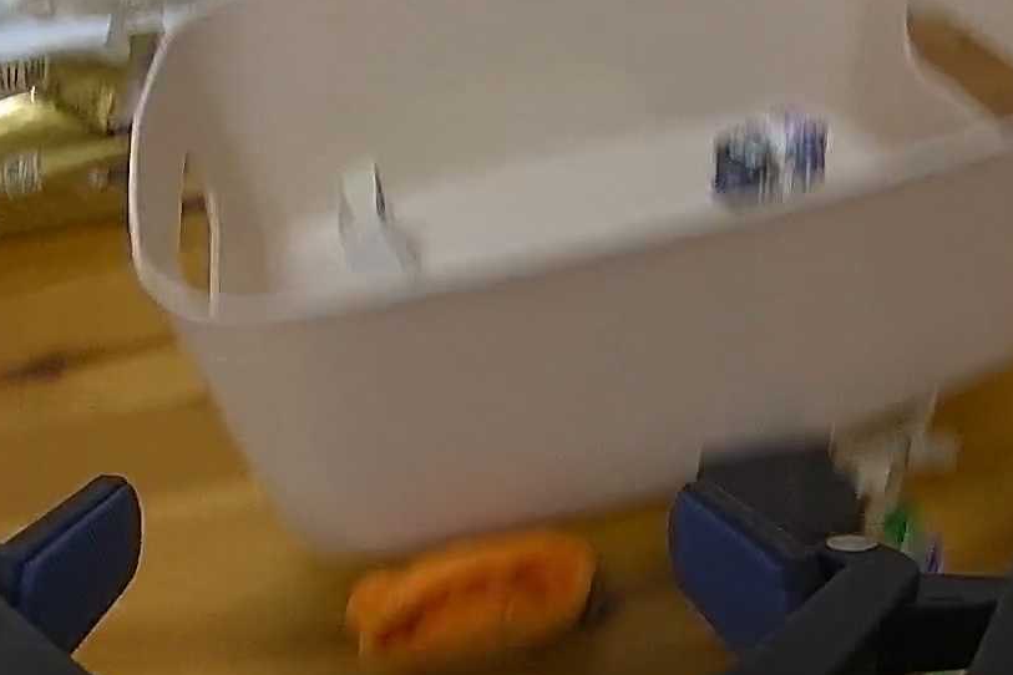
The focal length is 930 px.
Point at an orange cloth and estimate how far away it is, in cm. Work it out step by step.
Location: (492, 594)
Edges: (351, 631), (596, 566)
Apparent span = sqrt((596 - 351)^2 + (631 - 566)^2) = 253 px
True span: about 6.7 cm
Depth = focal length * true span / apparent span = 930 * 6.7 / 253 = 24.6 cm
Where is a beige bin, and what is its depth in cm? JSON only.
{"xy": [589, 324], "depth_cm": 20.4}
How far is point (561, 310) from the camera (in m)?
0.20
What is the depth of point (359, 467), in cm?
23.1
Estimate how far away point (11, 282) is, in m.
0.43
